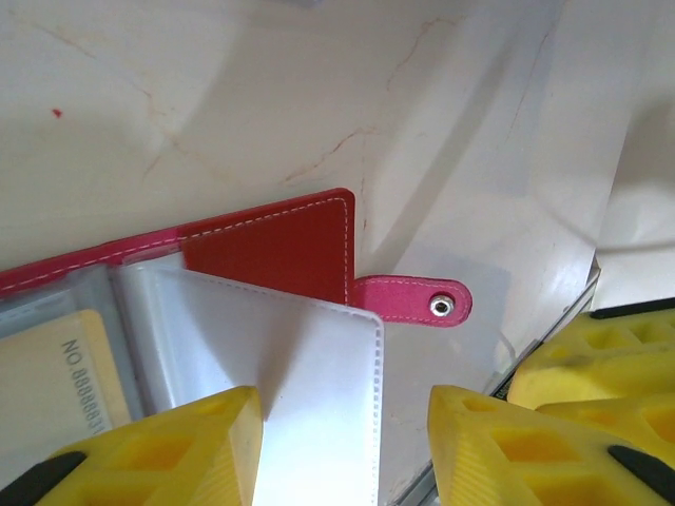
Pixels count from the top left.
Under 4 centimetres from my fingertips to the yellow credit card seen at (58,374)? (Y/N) N.
